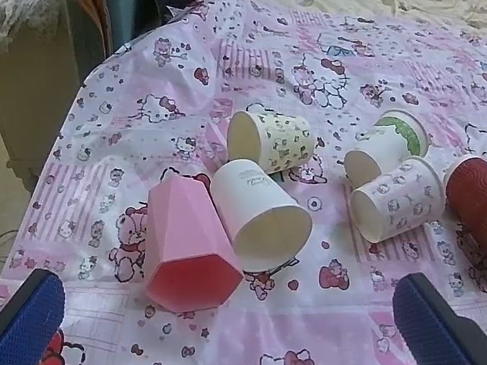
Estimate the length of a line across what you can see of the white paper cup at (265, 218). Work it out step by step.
True size ~ 9.8 cm
Endpoints: (239, 158), (284, 262)
Size in pixels = sqrt((284 - 239)**2 + (262 - 158)**2) = 113 px
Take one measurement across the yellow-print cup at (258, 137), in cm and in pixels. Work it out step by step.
True size ~ 9.1 cm
Endpoints: (227, 129), (312, 153)
Size in pixels = sqrt((312 - 227)**2 + (153 - 129)**2) = 88 px
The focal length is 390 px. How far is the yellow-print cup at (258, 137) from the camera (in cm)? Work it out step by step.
Distance = focal length * true size / size in pixels = 390 * 9.1 / 88 = 40.3 cm
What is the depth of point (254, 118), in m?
0.371
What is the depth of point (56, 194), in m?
0.379
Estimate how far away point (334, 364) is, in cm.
25.2
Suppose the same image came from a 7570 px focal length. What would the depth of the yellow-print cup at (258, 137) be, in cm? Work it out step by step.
Distance = focal length * true size / size in pixels = 7570 * 9.1 / 88 = 782.8 cm
